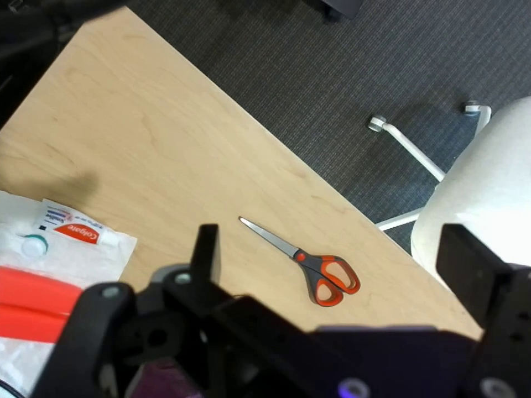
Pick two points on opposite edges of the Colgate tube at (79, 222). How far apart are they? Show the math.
Physical size: about 3.2 cm
Edges: (75, 239), (82, 213)
Size in the image = sqrt((82 - 75)^2 + (239 - 213)^2) = 27 px
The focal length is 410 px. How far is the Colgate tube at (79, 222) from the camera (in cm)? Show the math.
Depth = focal length * physical size / size in the image = 410 * 3.2 / 27 = 48.6 cm
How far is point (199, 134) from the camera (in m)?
0.507
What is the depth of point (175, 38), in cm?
118.0
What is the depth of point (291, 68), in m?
1.264
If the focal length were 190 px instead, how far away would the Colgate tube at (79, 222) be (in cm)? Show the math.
Depth = focal length * physical size / size in the image = 190 * 3.2 / 27 = 22.5 cm
